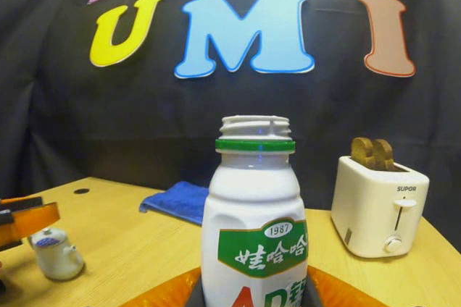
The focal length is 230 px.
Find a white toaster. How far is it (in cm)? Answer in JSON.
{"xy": [377, 206], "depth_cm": 31.1}
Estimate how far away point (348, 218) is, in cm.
38.3
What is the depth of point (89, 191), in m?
0.584
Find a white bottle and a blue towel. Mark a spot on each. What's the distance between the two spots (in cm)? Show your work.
White bottle: pixel (254, 228), depth ≈ 9.3 cm
Blue towel: pixel (180, 201), depth ≈ 51.1 cm
Difference across the image ≈ 17.2 cm
Depth difference = 51.1 − 9.3 = 41.8 cm
Distance = √(difference across the image² + depth difference²) = √(17.2² + 41.8²) = 45.2 cm
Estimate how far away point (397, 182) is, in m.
0.295
